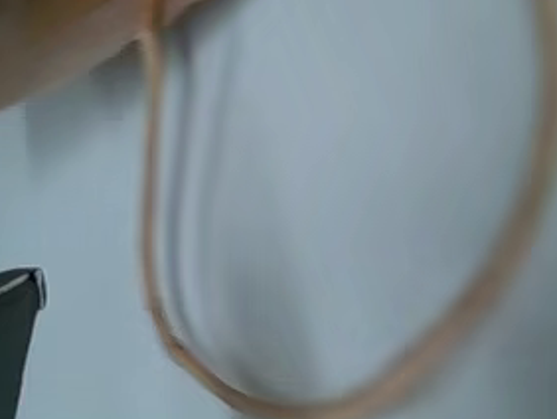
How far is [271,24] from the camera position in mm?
156

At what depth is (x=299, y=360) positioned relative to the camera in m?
0.136

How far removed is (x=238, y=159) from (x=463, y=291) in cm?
6.1

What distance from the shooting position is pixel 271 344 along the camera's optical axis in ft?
0.466

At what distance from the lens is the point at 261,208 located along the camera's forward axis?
0.150 meters

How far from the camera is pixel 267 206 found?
0.149 m

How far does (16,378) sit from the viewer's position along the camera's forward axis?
0.093 meters

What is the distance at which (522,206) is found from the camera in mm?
108

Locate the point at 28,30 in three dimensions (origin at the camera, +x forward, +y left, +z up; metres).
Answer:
(0.183, 0.059, 0.042)

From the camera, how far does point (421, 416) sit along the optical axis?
11.7 cm

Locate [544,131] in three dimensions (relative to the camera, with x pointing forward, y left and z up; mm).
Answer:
(107, -36, 11)

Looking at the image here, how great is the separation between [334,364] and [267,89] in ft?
0.185

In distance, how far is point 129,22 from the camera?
0.164 m

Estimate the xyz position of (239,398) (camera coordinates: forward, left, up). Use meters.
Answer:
(0.145, 0.007, -0.035)

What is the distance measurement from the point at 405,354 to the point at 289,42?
0.066 meters
